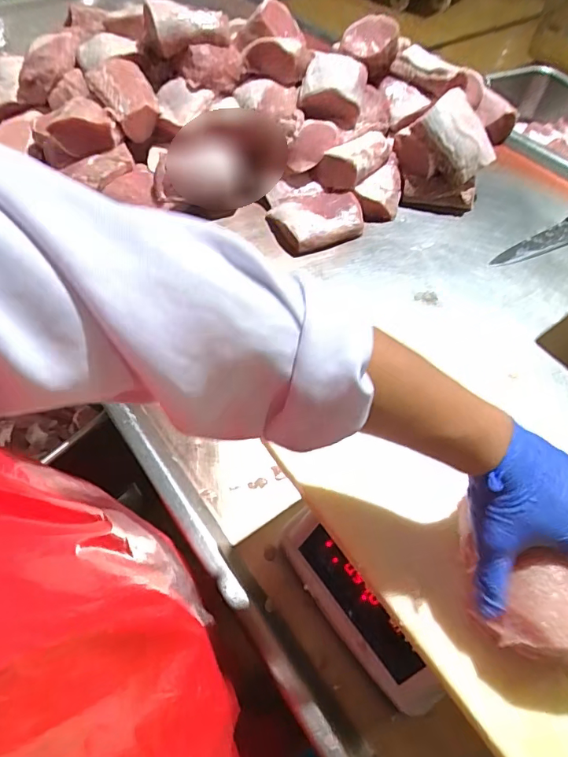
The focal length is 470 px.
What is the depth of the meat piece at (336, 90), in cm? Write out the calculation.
Edges: (343, 54), (323, 120)
Actual span ≈ 13.6 cm
Apparent span = sqrt((343 - 323)^2 + (120 - 54)^2) = 69 px
Distance from the camera = focal length * actual span / apparent span = 470 * 13.6 / 69 = 92.6 cm
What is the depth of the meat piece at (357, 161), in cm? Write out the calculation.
Edges: (321, 185), (383, 135)
Actual span ≈ 16.1 cm
Apparent span = sqrt((383 - 321)^2 + (185 - 135)^2) = 80 px
Distance from the camera = focal length * actual span / apparent span = 470 * 16.1 / 80 = 94.6 cm
